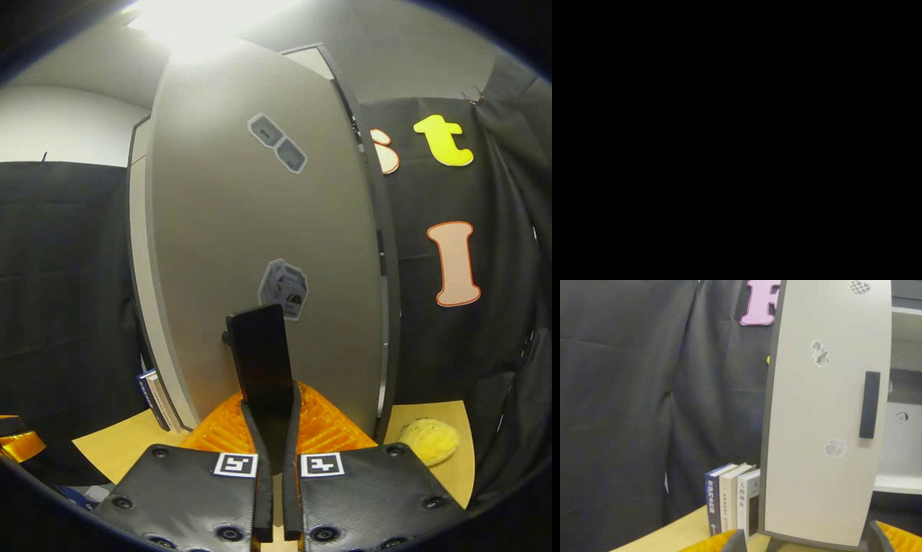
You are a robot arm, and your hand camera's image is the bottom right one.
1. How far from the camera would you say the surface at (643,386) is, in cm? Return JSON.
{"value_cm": 121.1}
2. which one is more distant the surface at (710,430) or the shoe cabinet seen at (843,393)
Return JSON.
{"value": "surface at (710,430)"}
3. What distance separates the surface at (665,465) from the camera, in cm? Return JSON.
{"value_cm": 140.2}
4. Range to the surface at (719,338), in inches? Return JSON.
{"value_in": 50.7}
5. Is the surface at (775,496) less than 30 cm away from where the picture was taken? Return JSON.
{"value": false}
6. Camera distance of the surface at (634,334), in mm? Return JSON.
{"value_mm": 1107}
